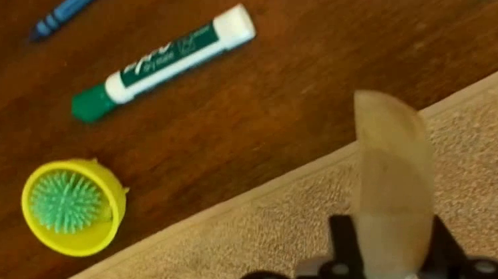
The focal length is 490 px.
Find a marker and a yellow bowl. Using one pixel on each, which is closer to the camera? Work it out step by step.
Marker: at (229, 30), depth ≈ 27.1 cm
Yellow bowl: at (80, 244), depth ≈ 31.0 cm
Depths: 27.1 < 31.0
Closer to the camera: marker
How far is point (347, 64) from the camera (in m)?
0.288
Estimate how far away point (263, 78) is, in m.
0.296
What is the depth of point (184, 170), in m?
0.320
